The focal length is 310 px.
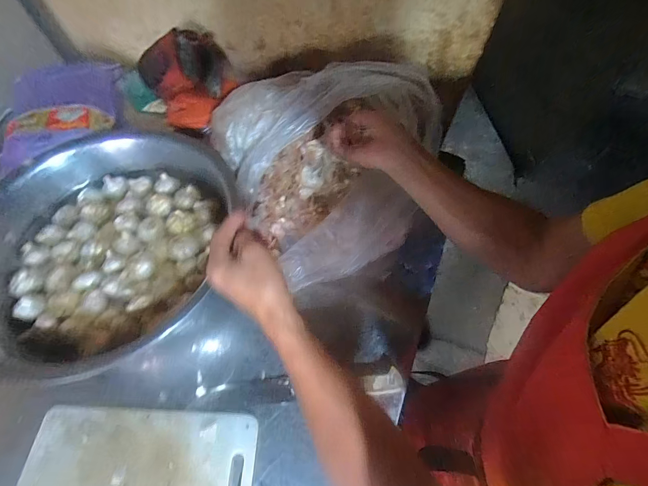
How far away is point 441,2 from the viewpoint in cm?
52.7

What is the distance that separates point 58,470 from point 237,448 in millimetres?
262

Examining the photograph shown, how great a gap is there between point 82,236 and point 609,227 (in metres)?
0.785

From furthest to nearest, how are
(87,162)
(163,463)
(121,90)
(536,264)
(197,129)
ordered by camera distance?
(121,90)
(197,129)
(87,162)
(163,463)
(536,264)

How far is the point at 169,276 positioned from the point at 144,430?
0.243 m

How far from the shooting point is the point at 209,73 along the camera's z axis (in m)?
0.830

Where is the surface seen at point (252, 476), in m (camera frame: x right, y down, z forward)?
(-0.109, 0.355, 0.468)

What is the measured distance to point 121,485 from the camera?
45.3 cm

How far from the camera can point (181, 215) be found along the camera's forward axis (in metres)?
0.581

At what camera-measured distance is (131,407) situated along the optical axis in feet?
1.670

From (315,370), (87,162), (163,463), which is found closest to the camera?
(315,370)

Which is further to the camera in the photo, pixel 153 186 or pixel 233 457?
pixel 153 186

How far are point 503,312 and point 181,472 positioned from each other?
51.20 inches

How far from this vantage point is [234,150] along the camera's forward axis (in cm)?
60.1

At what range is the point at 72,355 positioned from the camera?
0.474 m

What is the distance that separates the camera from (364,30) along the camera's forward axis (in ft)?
2.120

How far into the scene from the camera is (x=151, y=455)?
1.546 ft

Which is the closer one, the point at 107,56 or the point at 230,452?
the point at 230,452

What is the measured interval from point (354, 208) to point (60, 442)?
58.8cm

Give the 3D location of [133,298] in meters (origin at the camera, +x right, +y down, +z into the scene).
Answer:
(-0.320, 0.094, 0.517)

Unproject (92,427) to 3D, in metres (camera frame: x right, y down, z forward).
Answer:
(-0.361, 0.289, 0.481)

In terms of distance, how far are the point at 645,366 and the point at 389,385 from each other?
39.2 cm

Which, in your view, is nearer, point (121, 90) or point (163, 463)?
point (163, 463)
